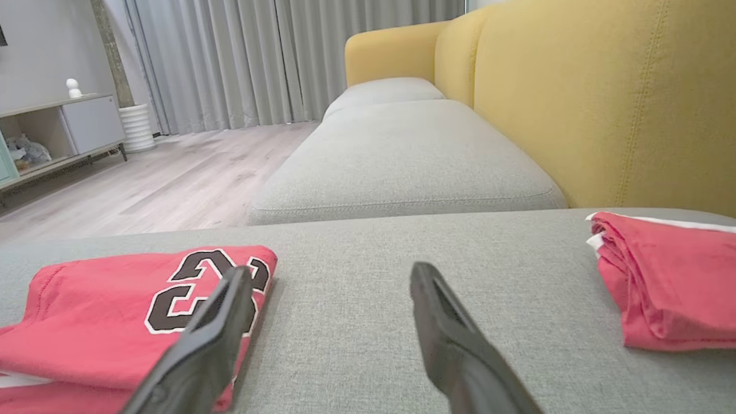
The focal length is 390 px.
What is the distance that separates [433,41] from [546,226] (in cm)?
247.1

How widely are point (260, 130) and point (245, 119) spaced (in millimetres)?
319

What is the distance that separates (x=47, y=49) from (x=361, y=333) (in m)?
3.42

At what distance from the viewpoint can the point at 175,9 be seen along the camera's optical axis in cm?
347.8

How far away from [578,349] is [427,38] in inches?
105.40

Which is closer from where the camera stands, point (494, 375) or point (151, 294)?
point (494, 375)

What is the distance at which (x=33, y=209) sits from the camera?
6.379ft

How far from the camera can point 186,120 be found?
12.402ft

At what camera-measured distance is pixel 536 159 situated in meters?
0.86

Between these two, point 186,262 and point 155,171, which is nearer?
point 186,262

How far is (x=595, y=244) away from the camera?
0.31m

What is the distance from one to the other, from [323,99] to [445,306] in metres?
3.75

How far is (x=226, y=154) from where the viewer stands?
2.72 meters

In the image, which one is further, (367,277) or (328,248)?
(328,248)

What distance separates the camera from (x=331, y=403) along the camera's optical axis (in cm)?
21.4

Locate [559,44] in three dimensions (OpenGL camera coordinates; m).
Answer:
(0.346, 0.294, -0.778)

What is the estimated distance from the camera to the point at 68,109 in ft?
7.66

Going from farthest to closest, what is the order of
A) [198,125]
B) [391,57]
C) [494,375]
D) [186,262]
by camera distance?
[198,125]
[391,57]
[186,262]
[494,375]

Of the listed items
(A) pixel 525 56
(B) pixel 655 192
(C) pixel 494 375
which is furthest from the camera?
(A) pixel 525 56

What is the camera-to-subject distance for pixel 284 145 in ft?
9.15

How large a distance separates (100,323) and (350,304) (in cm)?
18.2

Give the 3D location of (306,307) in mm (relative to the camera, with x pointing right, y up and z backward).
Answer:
(-47, -78, -296)

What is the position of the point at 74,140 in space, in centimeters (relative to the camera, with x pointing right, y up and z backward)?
(-186.8, 43.2, -235.9)
